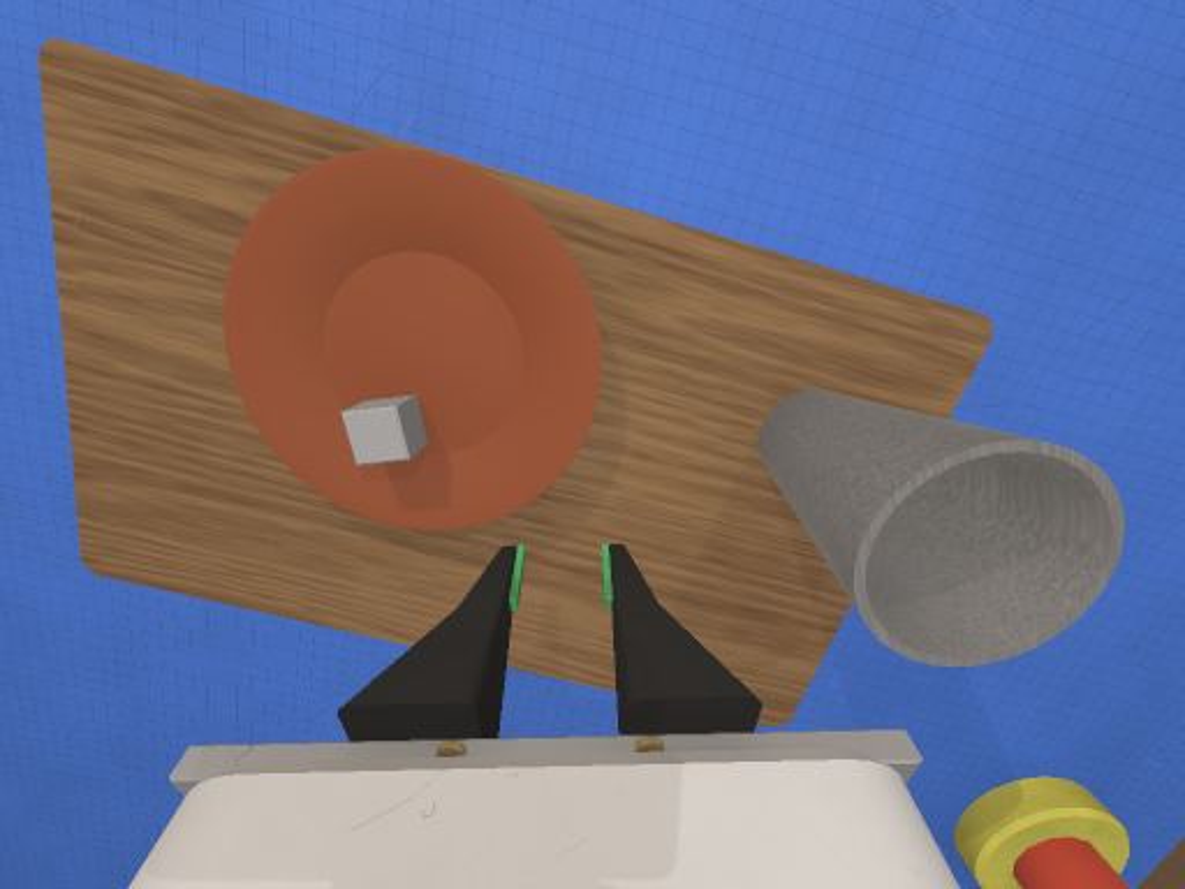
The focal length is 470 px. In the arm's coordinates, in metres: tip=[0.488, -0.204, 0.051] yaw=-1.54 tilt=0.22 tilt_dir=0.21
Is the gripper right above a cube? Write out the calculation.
Cube: at (385, 429)
Where the gripper would land: (577, 449)
Error right in the image ≈ -0.078 m
Error up in the image ≈ 0.018 m
Image right, in the arm's axes = (cos(yaw), sin(yaw)) = (cos(-1.54), sin(-1.54)) = (0.031, -1.000)
Image up, in the arm's axes = (-sin(yaw), cos(yaw)) = (1.000, 0.031)
Move = error right × image right + error up × image up = -0.078 × (0.031, -1.000) + 0.018 × (1.000, 0.031) = (0.016, 0.079) m
Goal = tip + move = (0.488, -0.204) + (0.016, 0.079) = (0.504, -0.125) m
Length of the move = √(0.016² + 0.079²) = 0.081 m
Lined up (within 0.02 m)? 0.081 ≥ 0.02, so no
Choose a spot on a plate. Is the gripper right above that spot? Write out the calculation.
Plate: at (417, 322)
Where the gripper would land: (577, 449)
Error right in the image ≈ -0.070 m
Error up in the image ≈ 0.059 m
Image right, in the arm's axes = (cos(yaw), sin(yaw)) = (cos(-1.54), sin(-1.54)) = (0.031, -1.000)
Image up, in the arm's axes = (-sin(yaw), cos(yaw)) = (1.000, 0.031)
Move = error right × image right + error up × image up = -0.070 × (0.031, -1.000) + 0.059 × (1.000, 0.031) = (0.057, 0.072) m
Goal = tip + move = (0.488, -0.204) + (0.057, 0.072) = (0.545, -0.132) m
Length of the move = √(0.057² + 0.072²) = 0.092 m
Lined up (within 0.02 m)? 0.092 ≥ 0.02, so no
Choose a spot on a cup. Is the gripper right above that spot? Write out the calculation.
Cup: at (957, 535)
Where the gripper would land: (577, 449)
Error right in the image ≈ 0.134 m
Error up in the image ≈ -0.007 m
Image right, in the arm's axes = (cos(yaw), sin(yaw)) = (cos(-1.54), sin(-1.54)) = (0.031, -1.000)
Image up, in the arm's axes = (-sin(yaw), cos(yaw)) = (1.000, 0.031)
Move = error right × image right + error up × image up = 0.134 × (0.031, -1.000) + (-0.007) × (1.000, 0.031) = (-0.003, -0.134) m
Goal = tip + move = (0.488, -0.204) + (-0.003, -0.134) = (0.485, -0.338) m
Length of the move = √((-0.003)² + (-0.134)²) = 0.134 m
Lined up (within 0.02 m)? 0.134 ≥ 0.02, so no
